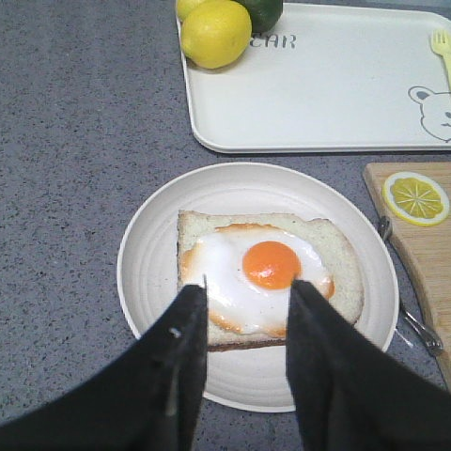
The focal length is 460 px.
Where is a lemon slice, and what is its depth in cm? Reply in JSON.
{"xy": [417, 199], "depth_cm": 39.9}
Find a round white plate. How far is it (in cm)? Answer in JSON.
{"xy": [246, 380], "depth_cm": 29.7}
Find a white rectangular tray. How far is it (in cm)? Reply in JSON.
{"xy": [342, 79], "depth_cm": 53.1}
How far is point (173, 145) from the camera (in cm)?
42.5
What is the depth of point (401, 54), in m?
0.583
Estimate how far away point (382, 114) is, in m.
0.499
